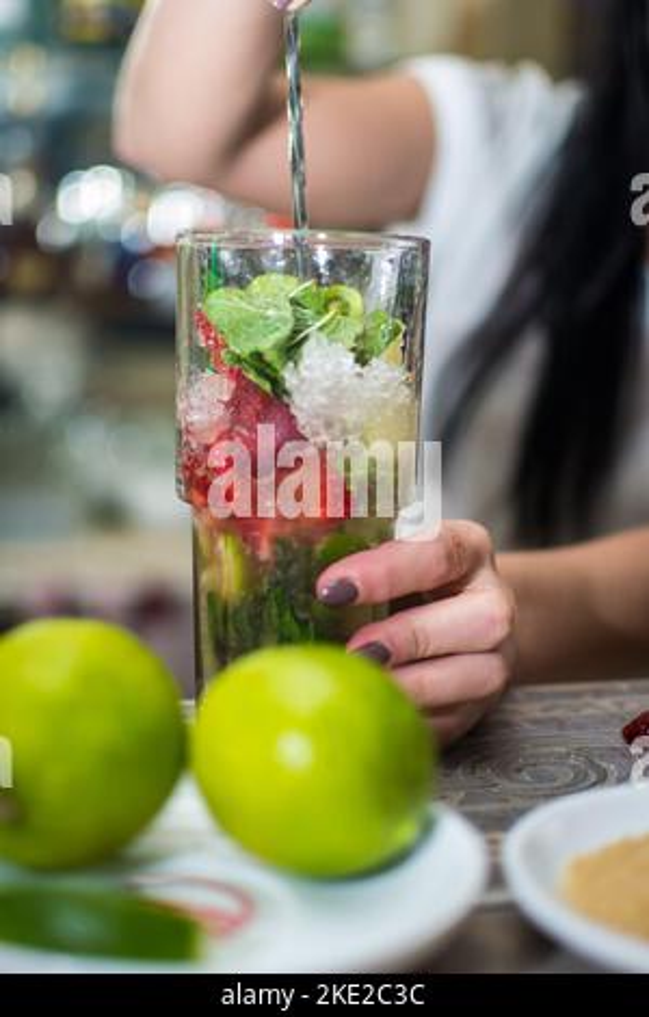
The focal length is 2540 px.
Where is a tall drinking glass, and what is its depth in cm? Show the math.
Position in the image: (295, 423)
Edges: (256, 648), (321, 236)
Size in pixels = √((321 − 256)² + (648 − 236)²) = 417 px
Physical size ≈ 12.8 cm
Depth = focal length × physical size / size in pixels = 2540 × 12.8 / 417 = 78.0 cm
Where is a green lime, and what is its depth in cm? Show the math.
Position in the image: (314, 760)
Edges: (210, 687), (418, 834)
Size in pixels = √((418 − 210)² + (834 − 687)²) = 255 px
Physical size ≈ 6.3 cm
Depth = focal length × physical size / size in pixels = 2540 × 6.3 / 255 = 62.8 cm
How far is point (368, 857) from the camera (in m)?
0.631
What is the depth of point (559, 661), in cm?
108.9
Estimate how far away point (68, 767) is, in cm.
63.1
